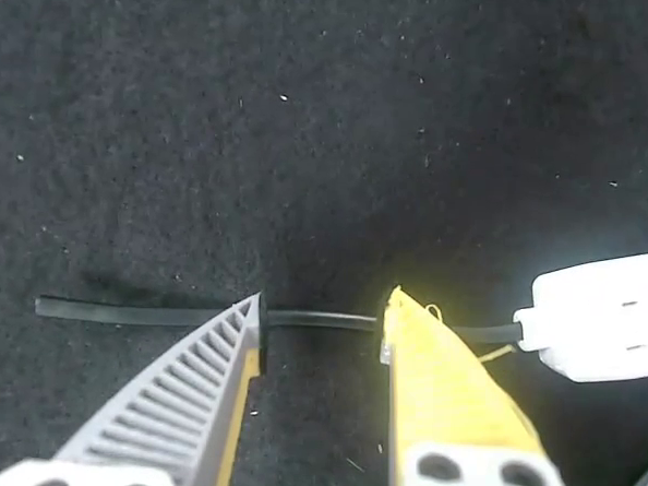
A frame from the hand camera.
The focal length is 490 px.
Measured in 3D, the distance from point (234, 405) to the outlet at pixel (618, 326) is 4 in.
The photo places point (234, 405) at a depth of 4 in.
In camera coordinates, the outlet at pixel (618, 326) has a depth of 5 in.
From where the picture was taken, point (332, 180) is about 6 in away.
The camera is separated from point (364, 198) by 6 in.
Point (48, 74) lies at roughly 5 in from the camera.
Point (276, 348) appears at a camera distance of 6 in.
Relative to the camera, point (599, 348) sits at a depth of 5 in.
